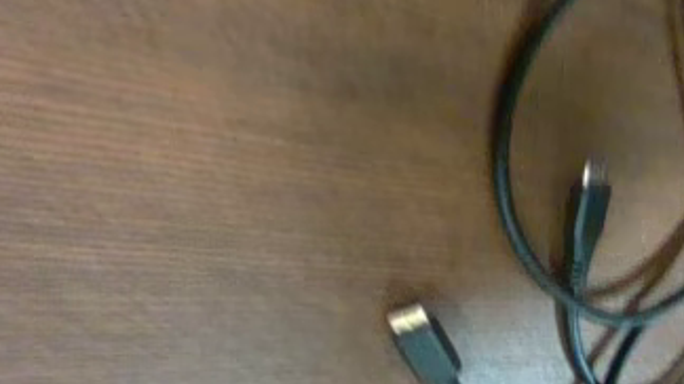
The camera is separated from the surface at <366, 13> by 205 mm.
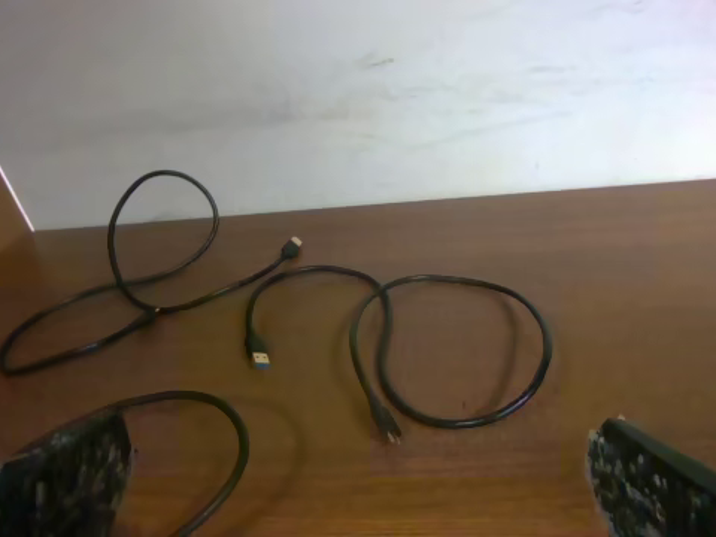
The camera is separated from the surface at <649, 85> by 530 mm.
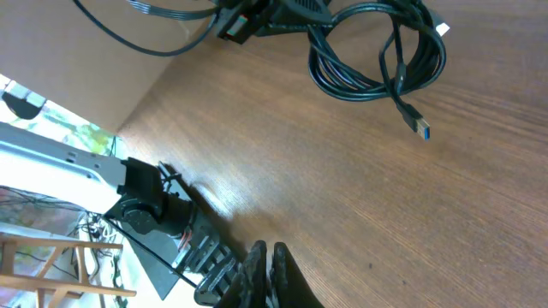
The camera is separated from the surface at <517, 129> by 306 mm.
